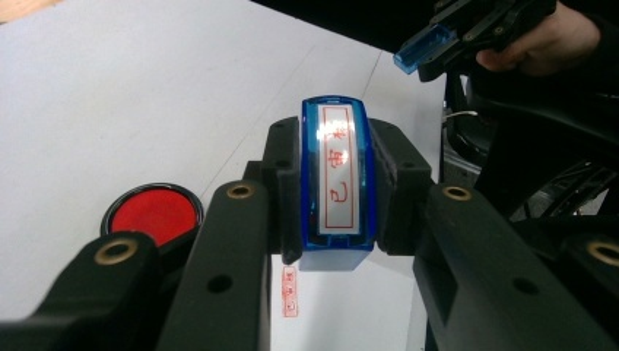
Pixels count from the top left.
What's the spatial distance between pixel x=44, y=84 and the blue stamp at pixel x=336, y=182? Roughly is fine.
35 centimeters
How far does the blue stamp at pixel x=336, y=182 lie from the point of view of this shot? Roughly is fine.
9 centimeters
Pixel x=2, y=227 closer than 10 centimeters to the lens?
No
